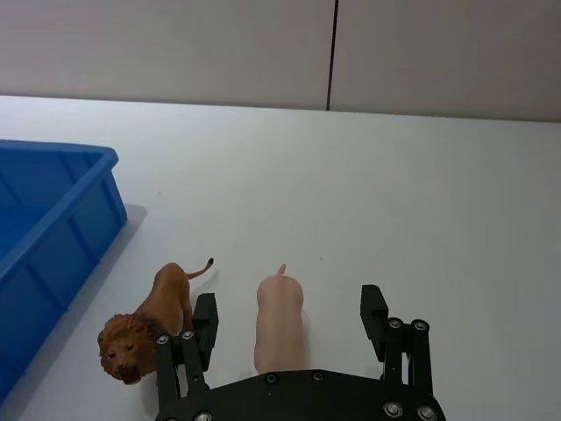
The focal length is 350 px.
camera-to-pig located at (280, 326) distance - 191 millimeters
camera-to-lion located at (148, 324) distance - 176 millimeters
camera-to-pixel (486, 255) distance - 297 millimeters
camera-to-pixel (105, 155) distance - 284 millimeters
